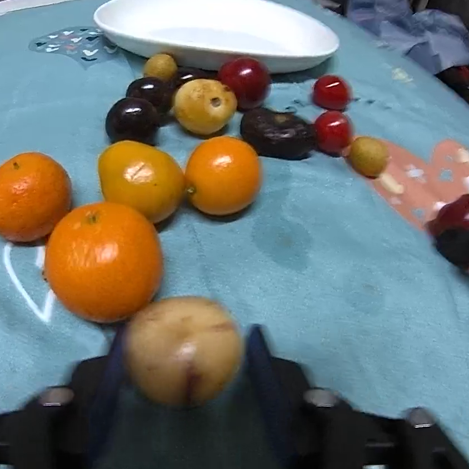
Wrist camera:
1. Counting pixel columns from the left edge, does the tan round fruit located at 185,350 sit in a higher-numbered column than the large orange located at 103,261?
Yes.
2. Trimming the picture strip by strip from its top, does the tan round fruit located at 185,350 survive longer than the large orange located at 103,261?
Yes.
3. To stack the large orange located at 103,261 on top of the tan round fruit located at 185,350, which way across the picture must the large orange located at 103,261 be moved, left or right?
Right.
